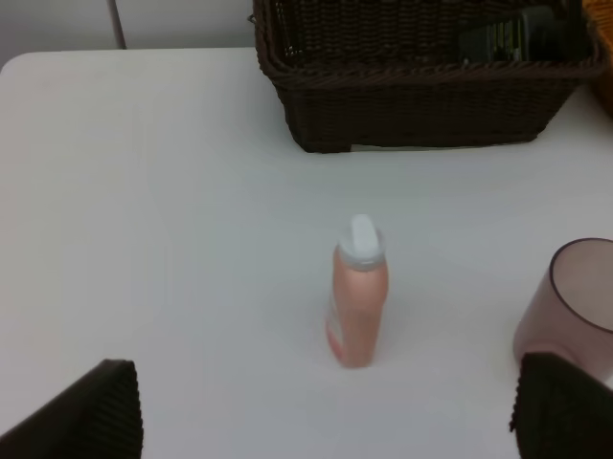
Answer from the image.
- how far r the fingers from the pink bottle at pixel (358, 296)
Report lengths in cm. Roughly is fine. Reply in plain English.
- Distance is 22 cm.
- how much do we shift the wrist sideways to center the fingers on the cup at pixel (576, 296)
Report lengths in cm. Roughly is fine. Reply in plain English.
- 17 cm to the right, approximately.
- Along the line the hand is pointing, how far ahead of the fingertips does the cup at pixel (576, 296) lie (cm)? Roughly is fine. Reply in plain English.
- Around 23 cm forward.
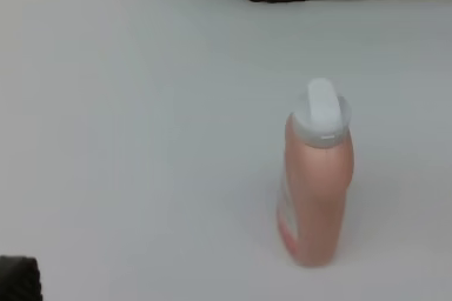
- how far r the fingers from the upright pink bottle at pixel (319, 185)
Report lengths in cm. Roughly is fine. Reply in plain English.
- Distance is 22 cm.
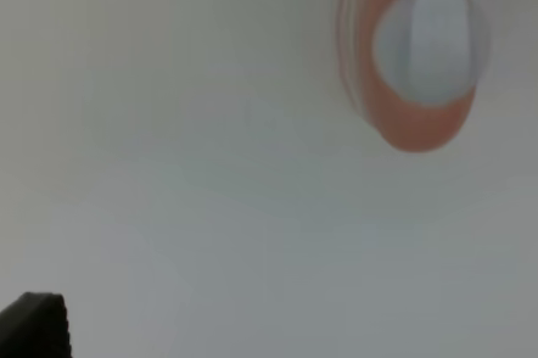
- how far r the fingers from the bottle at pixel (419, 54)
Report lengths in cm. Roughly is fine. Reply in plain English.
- Distance is 7 cm.
